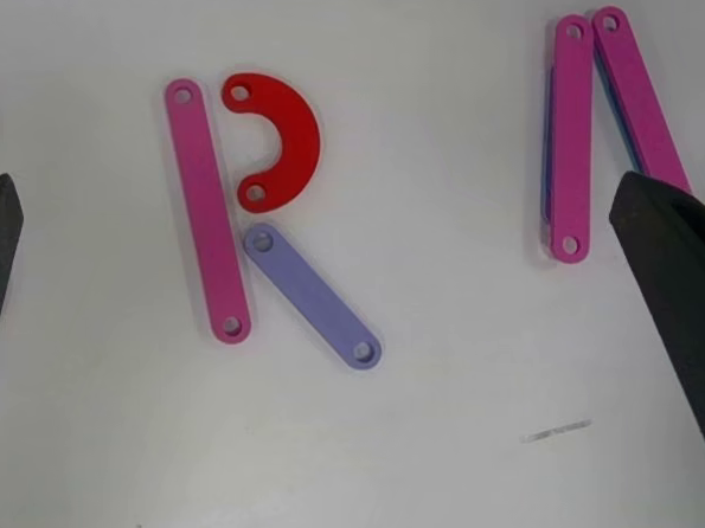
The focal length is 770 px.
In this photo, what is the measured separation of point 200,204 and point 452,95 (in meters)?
0.143

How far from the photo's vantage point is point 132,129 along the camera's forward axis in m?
0.357

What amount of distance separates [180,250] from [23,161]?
0.085 m

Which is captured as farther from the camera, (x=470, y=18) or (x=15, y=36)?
(x=470, y=18)

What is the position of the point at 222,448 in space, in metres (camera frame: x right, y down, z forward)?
(-0.061, 0.085, 0.353)

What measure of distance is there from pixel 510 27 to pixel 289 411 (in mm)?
231

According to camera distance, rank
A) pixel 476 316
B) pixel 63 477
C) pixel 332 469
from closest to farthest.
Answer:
pixel 63 477 → pixel 332 469 → pixel 476 316

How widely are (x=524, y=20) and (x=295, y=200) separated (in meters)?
0.160

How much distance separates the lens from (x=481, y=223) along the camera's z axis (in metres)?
0.397

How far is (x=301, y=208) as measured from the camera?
0.374 metres

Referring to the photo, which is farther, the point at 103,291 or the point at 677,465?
the point at 677,465

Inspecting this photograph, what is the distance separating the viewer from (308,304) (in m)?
0.365

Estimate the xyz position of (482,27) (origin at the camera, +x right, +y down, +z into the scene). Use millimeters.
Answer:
(68, -125, 409)

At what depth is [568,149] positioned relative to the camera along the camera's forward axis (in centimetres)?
40.1

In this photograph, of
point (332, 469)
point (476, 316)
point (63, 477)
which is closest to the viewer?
point (63, 477)

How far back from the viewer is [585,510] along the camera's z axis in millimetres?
395

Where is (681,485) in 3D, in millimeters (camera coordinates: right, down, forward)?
(163, 111, 409)

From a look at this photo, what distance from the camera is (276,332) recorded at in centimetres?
36.5

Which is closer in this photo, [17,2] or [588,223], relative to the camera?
[17,2]

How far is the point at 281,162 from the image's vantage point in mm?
369

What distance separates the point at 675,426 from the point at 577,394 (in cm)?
5.6

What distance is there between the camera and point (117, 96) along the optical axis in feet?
1.170

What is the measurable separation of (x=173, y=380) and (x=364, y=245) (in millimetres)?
113
